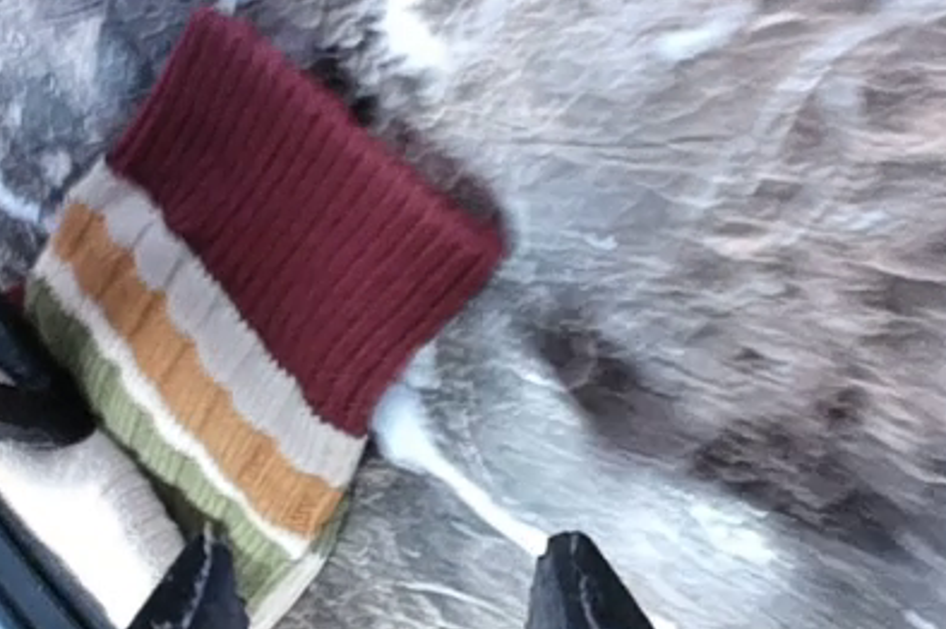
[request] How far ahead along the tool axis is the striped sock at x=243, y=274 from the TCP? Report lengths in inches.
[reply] Roughly 2.8in.
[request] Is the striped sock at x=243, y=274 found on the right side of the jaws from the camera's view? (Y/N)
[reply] N
